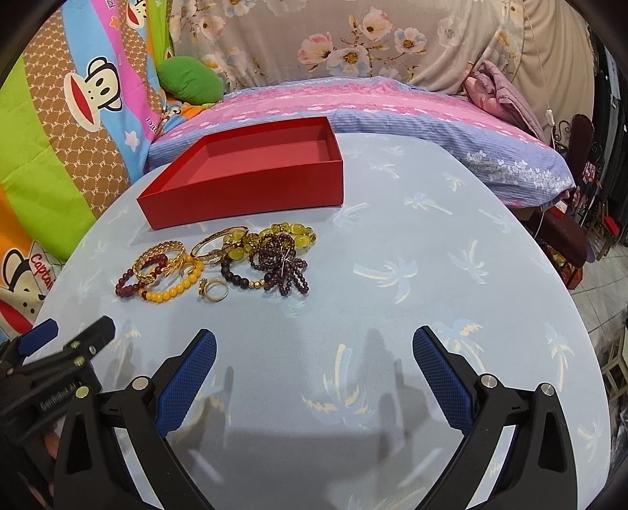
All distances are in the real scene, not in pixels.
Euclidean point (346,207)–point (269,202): 8.0 centimetres
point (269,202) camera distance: 24.2 centimetres
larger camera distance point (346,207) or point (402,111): point (402,111)
